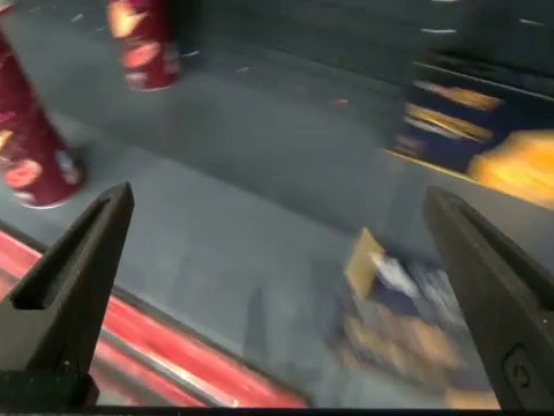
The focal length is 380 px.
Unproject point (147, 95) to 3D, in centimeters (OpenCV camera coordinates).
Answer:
(-15.3, -13.2, 43.1)

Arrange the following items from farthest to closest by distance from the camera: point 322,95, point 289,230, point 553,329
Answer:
point 322,95
point 289,230
point 553,329

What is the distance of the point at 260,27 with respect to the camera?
444mm

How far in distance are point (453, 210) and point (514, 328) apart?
1.42 inches

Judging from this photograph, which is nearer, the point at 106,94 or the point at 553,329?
the point at 553,329

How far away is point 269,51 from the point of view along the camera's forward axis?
458 millimetres

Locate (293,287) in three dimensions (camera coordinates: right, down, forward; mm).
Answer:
(13, 65, 309)

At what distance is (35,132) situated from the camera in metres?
0.311

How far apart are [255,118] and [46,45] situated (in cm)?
32.6

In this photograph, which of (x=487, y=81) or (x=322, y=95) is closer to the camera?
(x=487, y=81)

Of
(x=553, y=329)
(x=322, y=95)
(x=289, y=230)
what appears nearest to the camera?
(x=553, y=329)

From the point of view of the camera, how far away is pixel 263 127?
40.6 centimetres

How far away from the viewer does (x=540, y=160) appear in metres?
0.339

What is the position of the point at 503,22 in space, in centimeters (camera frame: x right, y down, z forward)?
(20.1, -16.5, 34.3)

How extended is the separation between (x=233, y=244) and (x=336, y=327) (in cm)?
10.9

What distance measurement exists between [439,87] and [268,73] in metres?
0.198

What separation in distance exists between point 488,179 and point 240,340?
10.90 inches

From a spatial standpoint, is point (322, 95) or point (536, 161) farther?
point (322, 95)

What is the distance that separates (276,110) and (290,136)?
0.139 feet

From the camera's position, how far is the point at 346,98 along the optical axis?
429 mm

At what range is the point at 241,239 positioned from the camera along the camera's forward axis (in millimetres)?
331

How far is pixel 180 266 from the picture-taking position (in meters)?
0.315

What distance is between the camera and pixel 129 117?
1.348 feet
